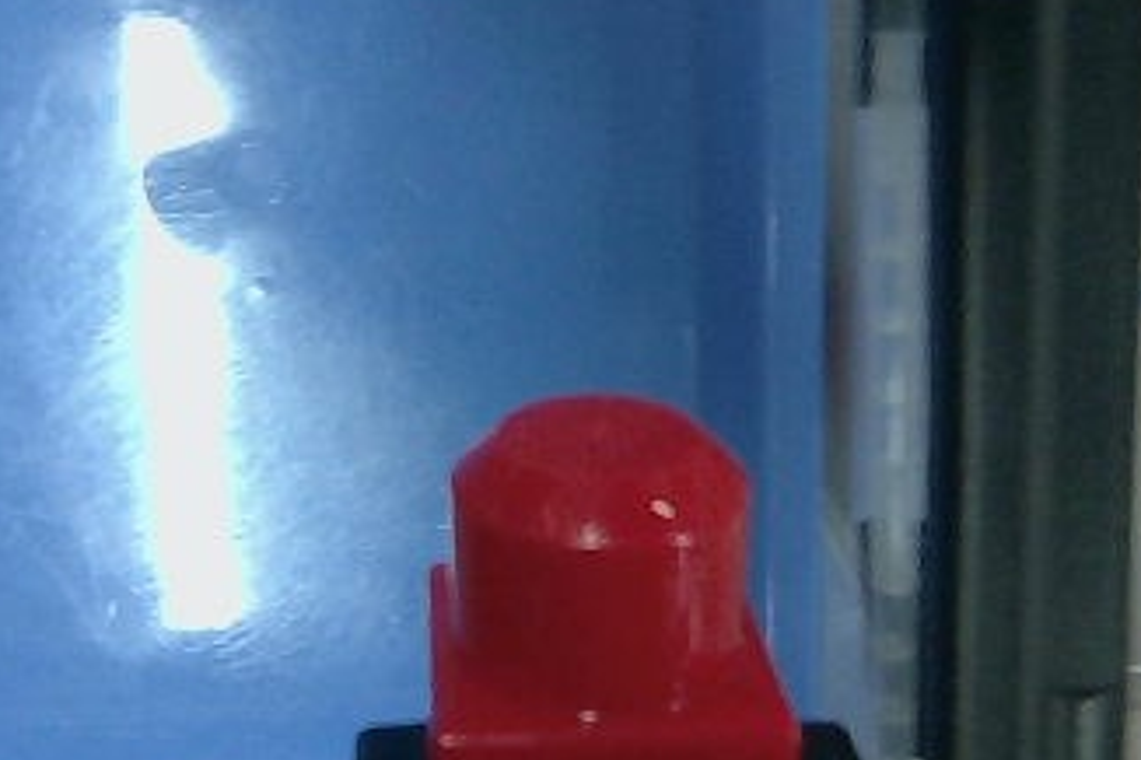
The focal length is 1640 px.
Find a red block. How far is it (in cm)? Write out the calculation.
Location: (617, 733)
Edge pixels: (432, 735), (796, 735)
Span in the image = 796 - 432 = 364 px
Real span ≈ 3.0 cm
Distance = focal length × real span / span in the image = 1640 × 3.0 / 364 = 13.5 cm
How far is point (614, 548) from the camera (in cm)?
13.4
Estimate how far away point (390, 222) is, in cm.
41.1
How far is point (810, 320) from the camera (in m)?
0.390
